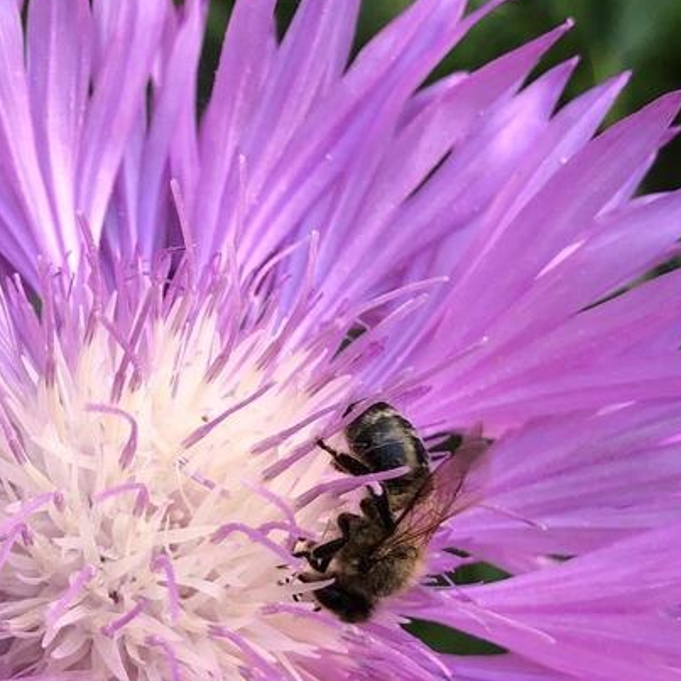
What's the depth to the bee wing at pixel (443,489)? A rough figure will do. 5 inches.
